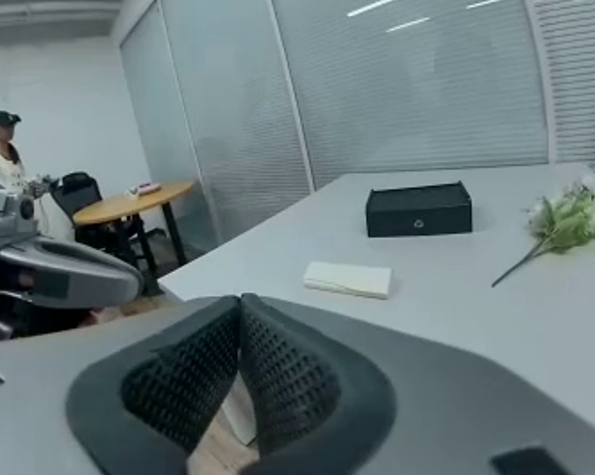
Is the surface at [159, 302] set back farther from the camera than the surface at [111, 293]? (Y/N)
Y
How far back from the lens is the surface at [79, 181]?
1.95 m
The surface at [284, 166]: more than 4 m from the lens or not? (Y/N)
N
How far away from the viewer does the surface at [197, 104] sit?
1.77 m
Any idea how far the surface at [320, 47] is from the surface at [159, 302]?
1.95 m
Estimate the true distance between the surface at [477, 147] and the surface at [111, 293].
1.24 m
camera to the surface at [477, 147] distance pls
0.99 m
